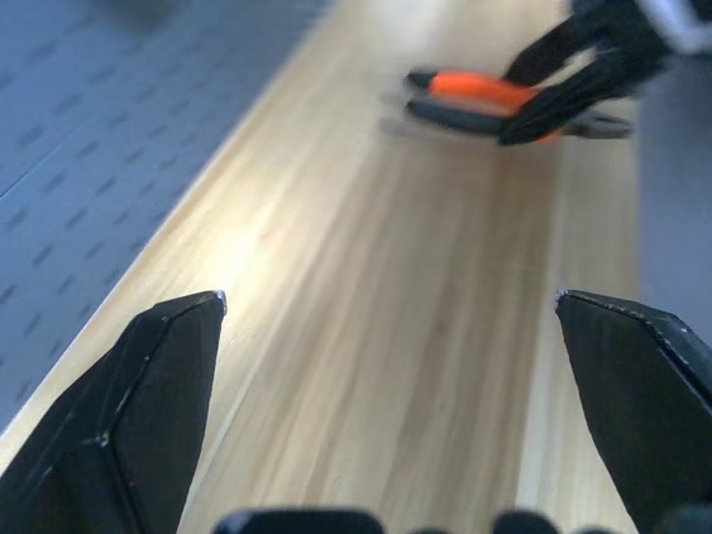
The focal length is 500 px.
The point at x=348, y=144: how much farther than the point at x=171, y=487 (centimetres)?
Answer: 28.7 cm
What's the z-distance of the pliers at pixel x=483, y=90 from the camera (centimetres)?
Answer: 33.4 cm
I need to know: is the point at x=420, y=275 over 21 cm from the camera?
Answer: Yes
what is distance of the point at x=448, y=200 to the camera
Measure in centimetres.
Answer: 33.3 cm
